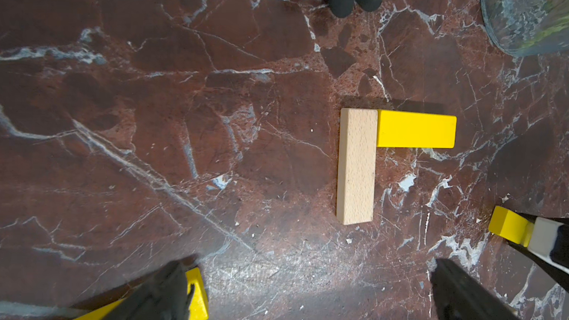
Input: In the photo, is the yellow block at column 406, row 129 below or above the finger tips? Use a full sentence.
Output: In the photo, the yellow block at column 406, row 129 is above the finger tips.
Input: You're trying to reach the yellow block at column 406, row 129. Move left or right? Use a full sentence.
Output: Aligning the TCP with the yellow block at column 406, row 129 requires a shift to the right.
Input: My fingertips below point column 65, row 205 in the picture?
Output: Yes.
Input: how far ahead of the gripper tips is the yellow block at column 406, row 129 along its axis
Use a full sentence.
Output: Projected onto the approach axis, the distance from the fingertips to the yellow block at column 406, row 129 comes to 0.138 meters.
